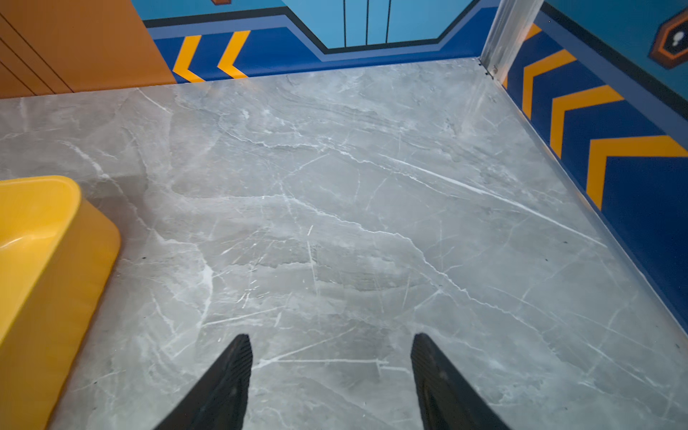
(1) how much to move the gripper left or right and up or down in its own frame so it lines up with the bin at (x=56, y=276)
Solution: The gripper should go 20.6 cm left and 3.5 cm down.
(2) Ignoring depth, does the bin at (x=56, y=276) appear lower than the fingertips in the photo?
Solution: No.
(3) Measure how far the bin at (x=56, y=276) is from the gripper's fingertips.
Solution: 22.4 cm away.
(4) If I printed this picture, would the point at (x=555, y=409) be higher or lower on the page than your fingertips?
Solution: The point at (x=555, y=409) is lower in the picture.
